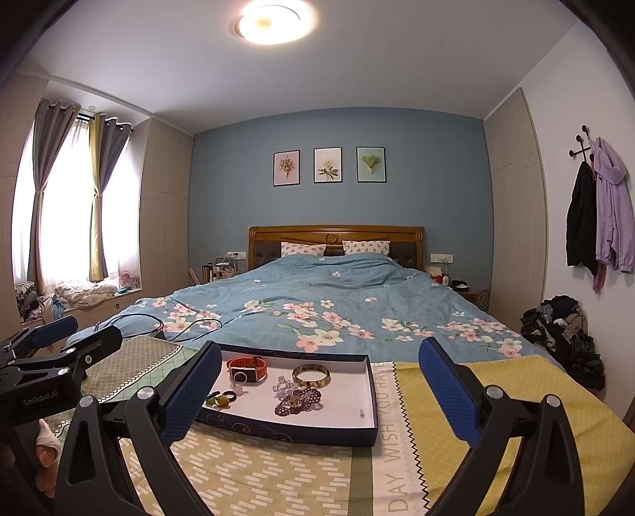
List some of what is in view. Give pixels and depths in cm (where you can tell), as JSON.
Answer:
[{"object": "yellow cloth", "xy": [522, 378]}, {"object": "striped bangle", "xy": [312, 376]}, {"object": "orange smartwatch", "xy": [247, 368]}, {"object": "purple bead bracelet", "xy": [298, 402]}, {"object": "shallow dark-blue box", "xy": [302, 433], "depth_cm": 22.7}]

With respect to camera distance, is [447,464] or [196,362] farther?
[447,464]

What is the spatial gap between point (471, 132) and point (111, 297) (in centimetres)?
408.8

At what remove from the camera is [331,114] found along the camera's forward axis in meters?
2.280

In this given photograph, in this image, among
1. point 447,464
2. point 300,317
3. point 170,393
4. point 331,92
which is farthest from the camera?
point 331,92

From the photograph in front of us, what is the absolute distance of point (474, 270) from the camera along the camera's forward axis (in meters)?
2.227

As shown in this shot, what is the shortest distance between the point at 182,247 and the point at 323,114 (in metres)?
2.300

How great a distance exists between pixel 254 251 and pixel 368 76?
82.89 inches

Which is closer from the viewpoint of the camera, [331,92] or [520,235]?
[520,235]

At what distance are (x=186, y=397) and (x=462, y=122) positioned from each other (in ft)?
10.220

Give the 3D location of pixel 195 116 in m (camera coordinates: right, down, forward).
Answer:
(-1.431, -1.842, 2.134)

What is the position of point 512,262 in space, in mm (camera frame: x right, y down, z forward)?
(1833, -121, 1773)

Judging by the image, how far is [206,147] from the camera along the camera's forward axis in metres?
2.600

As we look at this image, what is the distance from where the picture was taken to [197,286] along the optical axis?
1382 millimetres

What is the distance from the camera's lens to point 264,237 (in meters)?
2.501

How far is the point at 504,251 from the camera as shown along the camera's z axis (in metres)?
1.909

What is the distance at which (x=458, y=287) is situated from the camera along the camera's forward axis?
214.5cm

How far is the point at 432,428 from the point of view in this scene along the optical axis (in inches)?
9.36
